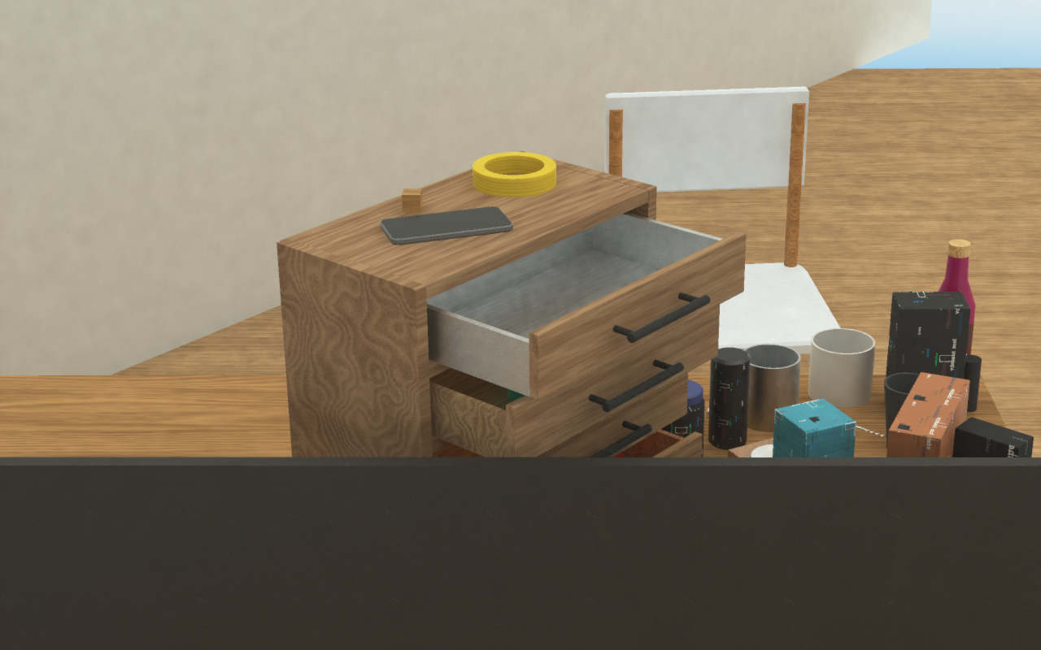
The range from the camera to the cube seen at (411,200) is 2.17 metres.
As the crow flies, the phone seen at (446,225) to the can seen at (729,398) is 0.53 metres.
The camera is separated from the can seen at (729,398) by 2.43 metres.
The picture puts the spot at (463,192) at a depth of 2.24 metres.
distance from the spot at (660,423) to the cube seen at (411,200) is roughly 0.42 metres
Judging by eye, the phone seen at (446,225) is 2.12 metres from the camera.
